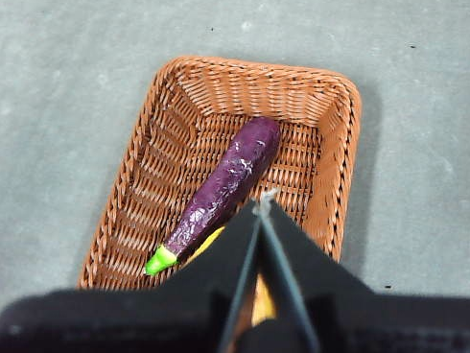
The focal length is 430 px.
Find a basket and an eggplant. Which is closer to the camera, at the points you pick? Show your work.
Basket: pixel (202, 97), depth ≈ 42.8 cm
Eggplant: pixel (249, 154), depth ≈ 37.5 cm
Depths: 37.5 < 42.8
Closer to the camera: eggplant
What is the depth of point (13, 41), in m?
0.526
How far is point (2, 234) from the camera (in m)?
0.426
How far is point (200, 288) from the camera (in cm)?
7.9
